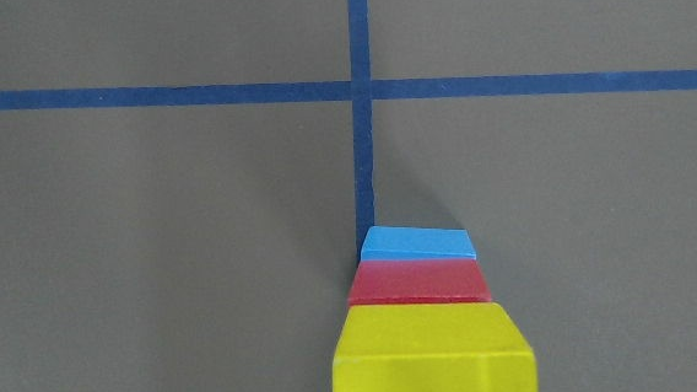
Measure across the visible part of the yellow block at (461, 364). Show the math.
Actual size ~ 5.0 cm
Edges: (334, 364), (535, 364)
Size in pixels = 535 - 334 = 201 px
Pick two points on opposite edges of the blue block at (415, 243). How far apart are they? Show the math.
Actual size ~ 5.1 cm
Edges: (363, 243), (471, 243)
Size in pixels = 471 - 363 = 108 px
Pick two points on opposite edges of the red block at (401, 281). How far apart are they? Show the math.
Actual size ~ 5.0 cm
Edges: (353, 283), (483, 279)
Size in pixels = sqrt((483 - 353)**2 + (283 - 279)**2) = 130 px
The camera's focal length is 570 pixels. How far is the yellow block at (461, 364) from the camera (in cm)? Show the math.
Distance from the camera = focal length * actual size / size in pixels = 570 * 5.0 / 201 = 14.2 cm
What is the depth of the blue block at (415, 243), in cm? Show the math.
Distance from the camera = focal length * actual size / size in pixels = 570 * 5.1 / 108 = 26.9 cm
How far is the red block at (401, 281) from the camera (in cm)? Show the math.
Distance from the camera = focal length * actual size / size in pixels = 570 * 5.0 / 130 = 21.9 cm
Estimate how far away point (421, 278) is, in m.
0.22
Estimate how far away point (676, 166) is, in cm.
28.9
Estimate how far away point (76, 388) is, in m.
0.31
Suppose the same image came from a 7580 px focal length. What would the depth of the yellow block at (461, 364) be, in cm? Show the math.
Distance from the camera = focal length * actual size / size in pixels = 7580 * 5.0 / 201 = 188.6 cm
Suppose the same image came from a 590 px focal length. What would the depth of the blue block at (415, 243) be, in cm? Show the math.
Distance from the camera = focal length * actual size / size in pixels = 590 * 5.1 / 108 = 27.9 cm
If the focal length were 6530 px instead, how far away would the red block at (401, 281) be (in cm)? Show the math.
Distance from the camera = focal length * actual size / size in pixels = 6530 * 5.0 / 130 = 251.2 cm
